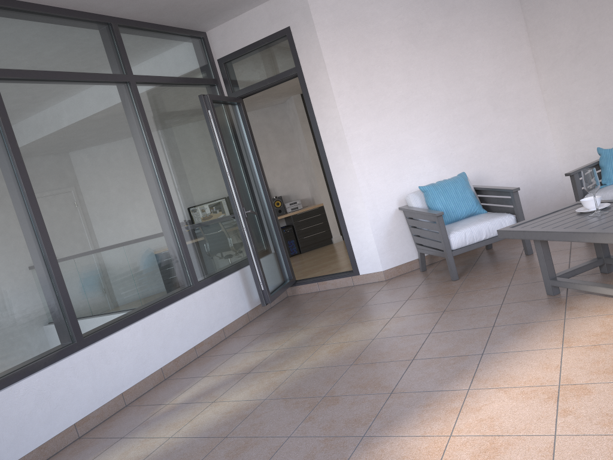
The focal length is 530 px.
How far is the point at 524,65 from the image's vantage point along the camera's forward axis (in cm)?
559

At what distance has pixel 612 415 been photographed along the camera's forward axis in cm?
201

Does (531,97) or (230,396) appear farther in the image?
(531,97)

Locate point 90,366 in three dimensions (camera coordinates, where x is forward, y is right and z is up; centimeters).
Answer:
(354, -144, -91)

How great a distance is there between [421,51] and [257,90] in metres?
1.68

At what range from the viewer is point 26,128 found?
355 centimetres

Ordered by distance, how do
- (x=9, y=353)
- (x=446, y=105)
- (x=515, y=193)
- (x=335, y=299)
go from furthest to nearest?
(x=446, y=105) → (x=335, y=299) → (x=515, y=193) → (x=9, y=353)

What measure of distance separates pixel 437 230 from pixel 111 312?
266 cm

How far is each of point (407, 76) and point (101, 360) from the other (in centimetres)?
374

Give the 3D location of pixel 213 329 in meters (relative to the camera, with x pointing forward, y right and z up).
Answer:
(4.64, -0.81, -0.87)

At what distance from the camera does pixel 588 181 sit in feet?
10.5

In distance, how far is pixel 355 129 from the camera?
16.6 ft

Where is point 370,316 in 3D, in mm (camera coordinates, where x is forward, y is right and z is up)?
(4158, 499, -677)

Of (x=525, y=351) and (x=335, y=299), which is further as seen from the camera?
(x=335, y=299)

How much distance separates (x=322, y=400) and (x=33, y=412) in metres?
1.74

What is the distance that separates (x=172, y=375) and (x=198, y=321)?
540 millimetres

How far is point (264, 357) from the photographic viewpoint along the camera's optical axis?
3.90 metres

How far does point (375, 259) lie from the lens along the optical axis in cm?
518

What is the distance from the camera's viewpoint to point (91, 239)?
12.5ft

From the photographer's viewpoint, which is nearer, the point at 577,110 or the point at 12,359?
the point at 12,359

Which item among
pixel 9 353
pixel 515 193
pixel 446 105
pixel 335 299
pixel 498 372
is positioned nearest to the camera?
pixel 498 372

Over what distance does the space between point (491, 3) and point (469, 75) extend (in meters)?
0.80

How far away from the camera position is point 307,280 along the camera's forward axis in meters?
5.62
